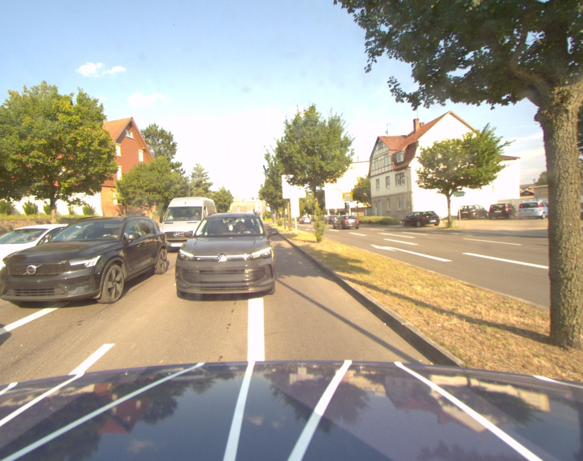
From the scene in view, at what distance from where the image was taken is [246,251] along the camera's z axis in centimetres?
515

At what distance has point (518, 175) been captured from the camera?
75784 millimetres

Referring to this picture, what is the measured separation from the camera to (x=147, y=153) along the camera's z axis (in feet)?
121

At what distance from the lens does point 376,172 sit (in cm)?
4307

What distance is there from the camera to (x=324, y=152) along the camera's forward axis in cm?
1142

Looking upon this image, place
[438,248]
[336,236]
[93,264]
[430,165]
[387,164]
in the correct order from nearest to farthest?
[93,264] → [438,248] → [336,236] → [430,165] → [387,164]

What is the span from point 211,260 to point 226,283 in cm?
45

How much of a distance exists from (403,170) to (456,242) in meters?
22.7

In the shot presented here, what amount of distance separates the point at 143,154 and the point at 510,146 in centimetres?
3832

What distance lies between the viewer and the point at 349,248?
40.7 feet

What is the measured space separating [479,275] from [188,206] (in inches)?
433

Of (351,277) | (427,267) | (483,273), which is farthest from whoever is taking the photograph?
(427,267)

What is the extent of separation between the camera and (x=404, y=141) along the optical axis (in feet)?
131

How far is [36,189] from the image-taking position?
12.4 metres

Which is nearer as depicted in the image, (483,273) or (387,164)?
(483,273)

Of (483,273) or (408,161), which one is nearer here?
(483,273)

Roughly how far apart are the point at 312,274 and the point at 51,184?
49.5ft

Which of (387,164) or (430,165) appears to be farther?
(387,164)

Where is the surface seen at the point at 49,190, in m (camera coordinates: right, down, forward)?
(-12.89, -2.12, 13.35)

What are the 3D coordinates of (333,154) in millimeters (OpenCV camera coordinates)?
(1592, -3030, 11623)

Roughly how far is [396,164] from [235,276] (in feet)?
121

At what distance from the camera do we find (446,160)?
2313 centimetres

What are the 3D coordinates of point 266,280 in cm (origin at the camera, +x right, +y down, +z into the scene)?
(-47, 84, 487)
